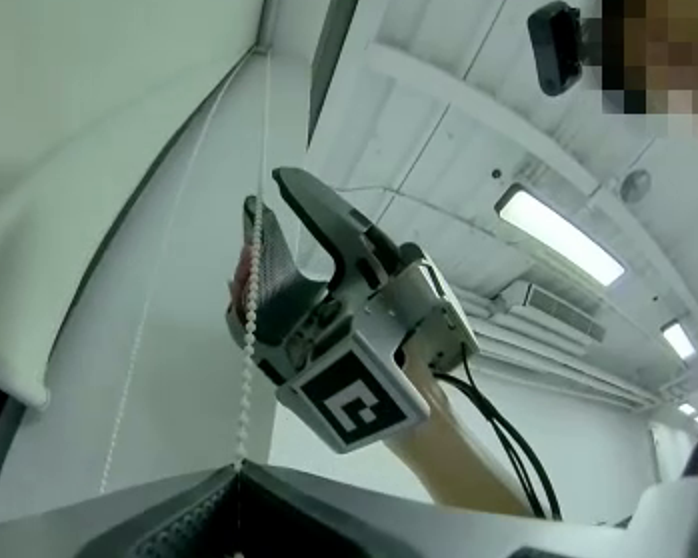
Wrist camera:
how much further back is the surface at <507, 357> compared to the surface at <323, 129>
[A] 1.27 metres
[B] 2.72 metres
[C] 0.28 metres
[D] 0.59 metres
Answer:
[A] 1.27 metres
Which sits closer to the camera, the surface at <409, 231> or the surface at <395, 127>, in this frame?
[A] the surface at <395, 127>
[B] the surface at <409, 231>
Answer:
[A] the surface at <395, 127>
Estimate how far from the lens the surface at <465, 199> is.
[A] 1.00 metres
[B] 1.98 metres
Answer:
[B] 1.98 metres
